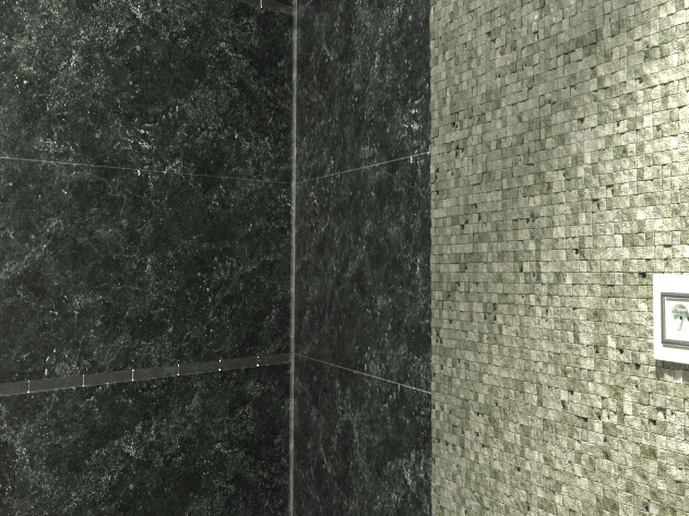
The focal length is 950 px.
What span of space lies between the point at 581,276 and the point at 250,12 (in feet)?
5.77

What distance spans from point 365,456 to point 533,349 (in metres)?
0.92

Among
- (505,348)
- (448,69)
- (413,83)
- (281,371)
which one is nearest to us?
(505,348)

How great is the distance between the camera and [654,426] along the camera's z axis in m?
1.42

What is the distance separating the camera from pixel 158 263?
9.07ft

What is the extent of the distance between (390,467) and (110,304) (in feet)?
2.87

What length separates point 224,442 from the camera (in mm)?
2939

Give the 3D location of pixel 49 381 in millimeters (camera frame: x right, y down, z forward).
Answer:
(-733, 308, 2530)

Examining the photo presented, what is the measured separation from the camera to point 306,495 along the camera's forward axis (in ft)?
9.85

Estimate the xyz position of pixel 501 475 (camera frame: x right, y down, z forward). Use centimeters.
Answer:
(31, 42, 186)

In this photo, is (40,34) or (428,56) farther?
(40,34)

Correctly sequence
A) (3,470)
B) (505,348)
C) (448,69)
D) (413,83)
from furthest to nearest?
(3,470) > (413,83) > (448,69) > (505,348)

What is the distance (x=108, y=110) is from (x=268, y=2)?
700 millimetres

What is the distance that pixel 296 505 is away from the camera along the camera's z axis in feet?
10.2

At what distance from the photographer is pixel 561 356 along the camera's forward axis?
1.66 metres

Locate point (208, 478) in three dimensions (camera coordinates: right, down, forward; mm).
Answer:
(-392, 643, 2894)

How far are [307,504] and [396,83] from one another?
4.49ft

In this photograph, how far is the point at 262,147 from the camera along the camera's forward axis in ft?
9.97

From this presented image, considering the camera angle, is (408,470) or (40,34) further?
(40,34)

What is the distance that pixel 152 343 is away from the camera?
275 centimetres

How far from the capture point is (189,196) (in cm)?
284

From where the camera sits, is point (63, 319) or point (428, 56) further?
point (63, 319)

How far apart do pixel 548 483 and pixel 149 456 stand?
1387 mm
